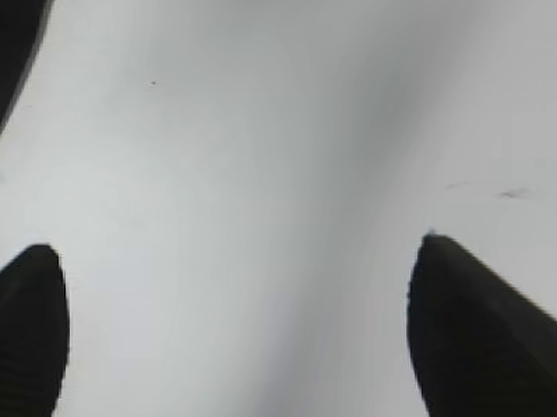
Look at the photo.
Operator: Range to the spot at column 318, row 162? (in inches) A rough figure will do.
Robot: 13in.
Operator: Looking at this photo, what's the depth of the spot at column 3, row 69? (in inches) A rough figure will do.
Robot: 11in.
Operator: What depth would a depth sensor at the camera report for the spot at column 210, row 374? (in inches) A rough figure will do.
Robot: 15in.
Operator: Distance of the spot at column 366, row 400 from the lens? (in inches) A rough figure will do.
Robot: 15in.
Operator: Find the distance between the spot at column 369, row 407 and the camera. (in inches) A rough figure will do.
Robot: 15in.
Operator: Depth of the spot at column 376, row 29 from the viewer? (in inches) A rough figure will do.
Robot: 12in.
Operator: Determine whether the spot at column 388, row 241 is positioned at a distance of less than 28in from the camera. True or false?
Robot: True.
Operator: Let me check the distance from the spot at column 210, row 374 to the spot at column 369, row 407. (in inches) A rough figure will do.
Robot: 4in.
